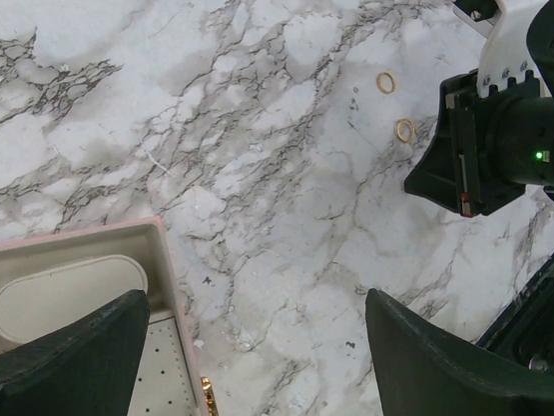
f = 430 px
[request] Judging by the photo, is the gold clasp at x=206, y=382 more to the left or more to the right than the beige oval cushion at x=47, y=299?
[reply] Right.
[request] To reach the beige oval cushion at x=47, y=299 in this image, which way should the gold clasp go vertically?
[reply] Up.
